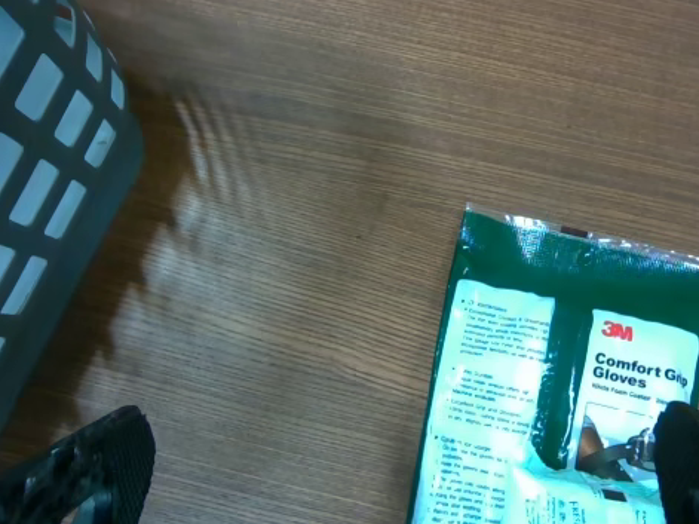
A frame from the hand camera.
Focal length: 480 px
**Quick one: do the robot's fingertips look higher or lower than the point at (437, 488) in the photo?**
Higher.

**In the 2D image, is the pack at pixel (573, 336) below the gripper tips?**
Nope.

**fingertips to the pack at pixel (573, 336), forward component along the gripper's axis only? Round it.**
Approximately 13cm.

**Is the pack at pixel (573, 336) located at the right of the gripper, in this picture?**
Yep.

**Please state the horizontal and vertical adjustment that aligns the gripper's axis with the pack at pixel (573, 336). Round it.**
9cm to the right, 7cm down.

